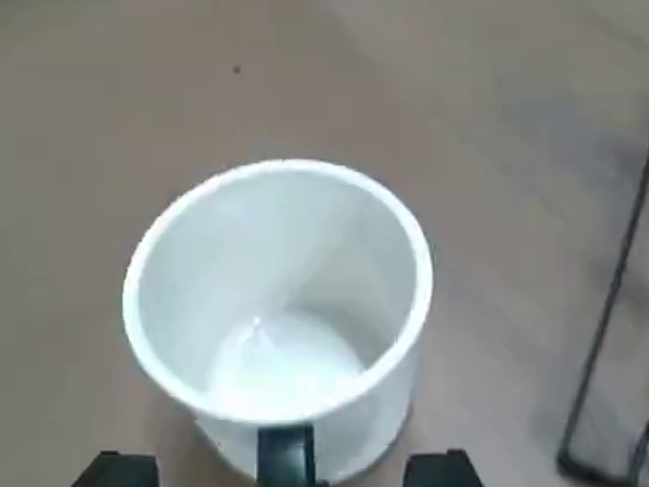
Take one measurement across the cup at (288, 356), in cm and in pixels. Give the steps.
Real size ≈ 8.1 cm
Edge pixels: (196, 420), (429, 260)
Size in the image = √((429 - 196)² + (420 - 260)²) = 283 px
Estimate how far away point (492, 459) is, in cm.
23.4
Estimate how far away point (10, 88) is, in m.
0.394
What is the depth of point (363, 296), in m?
0.243
